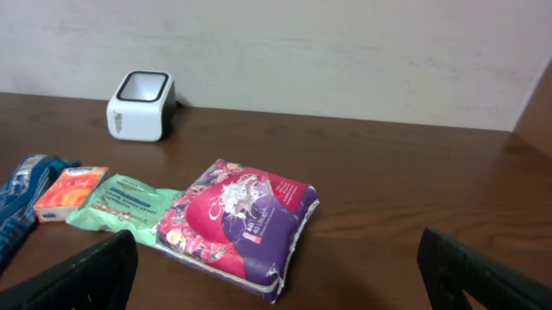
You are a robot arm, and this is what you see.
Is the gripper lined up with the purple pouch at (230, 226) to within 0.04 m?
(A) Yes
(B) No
B
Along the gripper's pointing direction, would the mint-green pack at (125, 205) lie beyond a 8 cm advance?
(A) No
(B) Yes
B
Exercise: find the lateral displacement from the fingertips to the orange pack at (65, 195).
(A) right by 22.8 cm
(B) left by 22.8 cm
B
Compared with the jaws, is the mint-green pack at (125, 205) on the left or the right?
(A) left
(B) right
A
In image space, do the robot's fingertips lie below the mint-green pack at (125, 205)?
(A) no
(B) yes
B
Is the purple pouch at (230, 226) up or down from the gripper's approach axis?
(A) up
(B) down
B
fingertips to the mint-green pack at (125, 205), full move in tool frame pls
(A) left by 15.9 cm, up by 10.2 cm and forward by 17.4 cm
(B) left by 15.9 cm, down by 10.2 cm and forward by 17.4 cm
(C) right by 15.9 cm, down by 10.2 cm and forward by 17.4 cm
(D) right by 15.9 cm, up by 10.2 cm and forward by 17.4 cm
B
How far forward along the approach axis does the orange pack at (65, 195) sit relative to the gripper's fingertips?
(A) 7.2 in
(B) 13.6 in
A
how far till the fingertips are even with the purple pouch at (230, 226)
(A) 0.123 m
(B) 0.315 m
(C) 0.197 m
A
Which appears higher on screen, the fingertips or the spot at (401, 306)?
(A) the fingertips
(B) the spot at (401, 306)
A
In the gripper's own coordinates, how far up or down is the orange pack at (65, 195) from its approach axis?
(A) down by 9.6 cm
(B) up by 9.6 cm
A
